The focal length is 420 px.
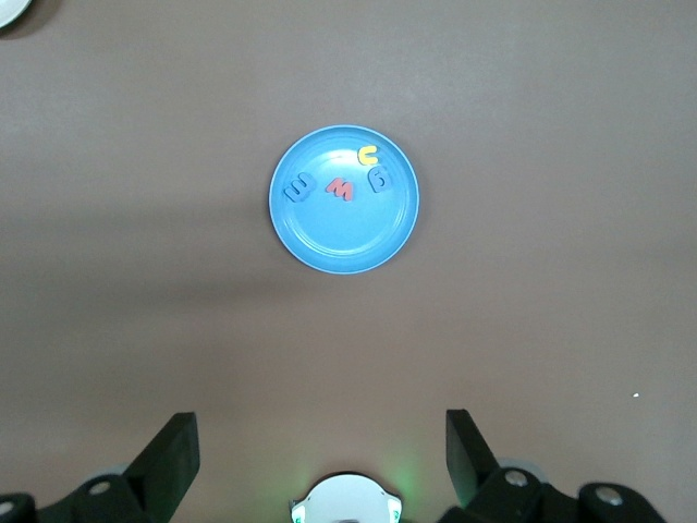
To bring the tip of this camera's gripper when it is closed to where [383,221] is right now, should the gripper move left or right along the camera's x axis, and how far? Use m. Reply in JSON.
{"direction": "right", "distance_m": 0.056}

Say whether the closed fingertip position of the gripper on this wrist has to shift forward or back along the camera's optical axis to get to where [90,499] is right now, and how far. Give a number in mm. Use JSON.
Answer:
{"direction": "back", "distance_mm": 65}

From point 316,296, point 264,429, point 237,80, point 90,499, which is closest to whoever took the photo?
point 90,499

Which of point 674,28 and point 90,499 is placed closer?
point 90,499

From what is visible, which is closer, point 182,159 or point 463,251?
point 182,159

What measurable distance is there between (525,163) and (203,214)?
448 millimetres

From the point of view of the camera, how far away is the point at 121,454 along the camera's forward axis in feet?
2.22

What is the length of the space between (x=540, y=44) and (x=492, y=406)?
1.768 feet

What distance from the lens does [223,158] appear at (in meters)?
0.56

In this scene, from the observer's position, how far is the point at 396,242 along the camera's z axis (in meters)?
0.58

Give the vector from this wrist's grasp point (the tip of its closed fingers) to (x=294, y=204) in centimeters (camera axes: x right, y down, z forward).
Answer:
(-6.6, -14.0, 40.8)

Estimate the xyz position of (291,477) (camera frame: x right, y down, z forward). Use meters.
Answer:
(-0.101, 0.362, 0.707)

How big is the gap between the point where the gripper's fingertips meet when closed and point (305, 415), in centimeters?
54.5

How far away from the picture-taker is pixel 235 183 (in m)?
0.56

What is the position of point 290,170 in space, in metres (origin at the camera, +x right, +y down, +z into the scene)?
(-0.080, -0.123, 0.557)

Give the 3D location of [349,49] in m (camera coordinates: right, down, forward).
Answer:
(-0.002, -0.269, 0.527)

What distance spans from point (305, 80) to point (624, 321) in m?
0.60

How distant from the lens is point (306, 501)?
0.70 m

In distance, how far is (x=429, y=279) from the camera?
24.34 inches

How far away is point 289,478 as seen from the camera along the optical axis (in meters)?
0.71

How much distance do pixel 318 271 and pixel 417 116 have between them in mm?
252

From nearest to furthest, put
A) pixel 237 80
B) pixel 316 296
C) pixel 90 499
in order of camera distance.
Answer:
1. pixel 90 499
2. pixel 237 80
3. pixel 316 296

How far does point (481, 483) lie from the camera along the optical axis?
0.11 m

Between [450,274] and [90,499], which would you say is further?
[450,274]

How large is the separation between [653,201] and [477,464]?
0.65m

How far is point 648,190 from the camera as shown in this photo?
1.961 ft

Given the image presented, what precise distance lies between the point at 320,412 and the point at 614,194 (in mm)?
548
